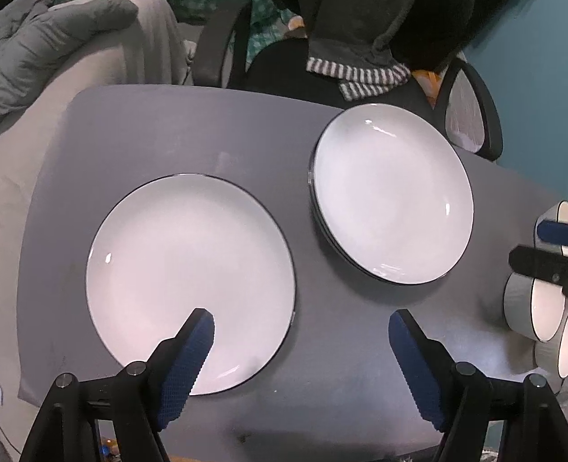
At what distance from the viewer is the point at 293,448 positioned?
0.696 ft

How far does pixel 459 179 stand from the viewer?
249 millimetres

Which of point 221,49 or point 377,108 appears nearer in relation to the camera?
point 377,108

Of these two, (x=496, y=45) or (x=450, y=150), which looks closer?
(x=450, y=150)

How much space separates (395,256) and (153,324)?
224 mm

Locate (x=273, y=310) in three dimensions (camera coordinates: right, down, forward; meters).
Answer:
(-0.009, 0.062, 0.214)

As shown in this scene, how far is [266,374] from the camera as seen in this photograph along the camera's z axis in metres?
0.226

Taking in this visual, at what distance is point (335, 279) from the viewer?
0.251 meters

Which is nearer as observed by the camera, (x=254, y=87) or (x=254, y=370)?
(x=254, y=370)

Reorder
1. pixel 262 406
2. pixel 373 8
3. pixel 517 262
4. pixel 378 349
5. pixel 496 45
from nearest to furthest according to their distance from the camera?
pixel 517 262
pixel 262 406
pixel 378 349
pixel 373 8
pixel 496 45

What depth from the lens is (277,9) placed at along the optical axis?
3.525 ft

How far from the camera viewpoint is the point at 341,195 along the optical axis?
0.243 meters

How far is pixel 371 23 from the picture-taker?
0.495 meters

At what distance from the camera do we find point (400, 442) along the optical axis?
0.224 meters

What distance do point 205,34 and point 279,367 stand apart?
0.491 m

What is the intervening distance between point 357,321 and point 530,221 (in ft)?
1.101

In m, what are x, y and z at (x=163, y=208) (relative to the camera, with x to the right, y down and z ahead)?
(-0.100, -0.019, 0.215)

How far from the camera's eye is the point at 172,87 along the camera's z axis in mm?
267

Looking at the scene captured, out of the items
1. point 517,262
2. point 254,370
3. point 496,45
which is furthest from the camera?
point 496,45

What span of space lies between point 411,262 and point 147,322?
0.792ft

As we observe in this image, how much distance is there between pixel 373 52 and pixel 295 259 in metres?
0.587

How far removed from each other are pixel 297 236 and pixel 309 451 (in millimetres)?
218

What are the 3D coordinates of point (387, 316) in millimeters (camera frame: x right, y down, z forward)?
(100, 83, 250)
